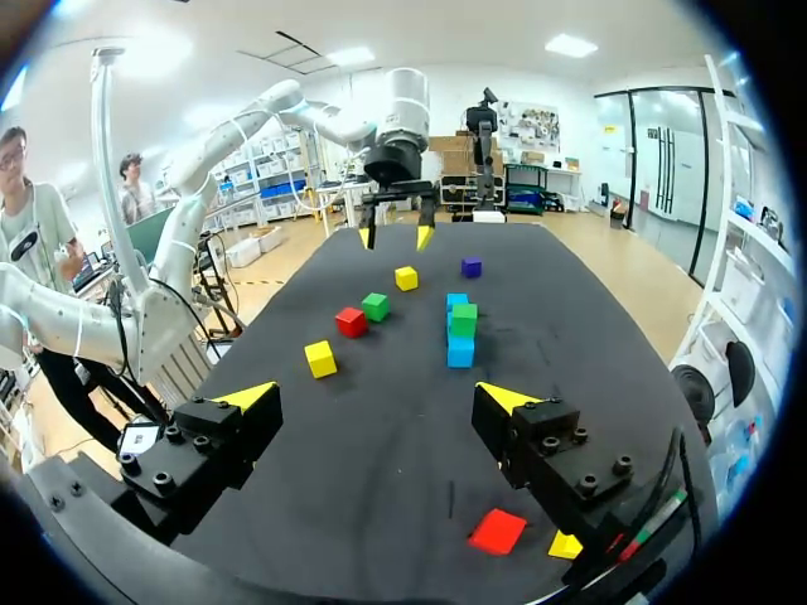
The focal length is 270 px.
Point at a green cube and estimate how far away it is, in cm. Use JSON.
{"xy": [463, 314], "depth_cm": 29.9}
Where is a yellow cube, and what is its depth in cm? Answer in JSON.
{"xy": [318, 353], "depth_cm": 30.9}
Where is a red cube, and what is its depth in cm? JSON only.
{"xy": [351, 322], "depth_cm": 36.3}
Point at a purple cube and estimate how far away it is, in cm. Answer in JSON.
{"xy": [472, 265], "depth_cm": 48.2}
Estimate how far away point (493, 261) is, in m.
0.54
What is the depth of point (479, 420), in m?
0.09
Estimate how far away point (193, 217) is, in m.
0.58
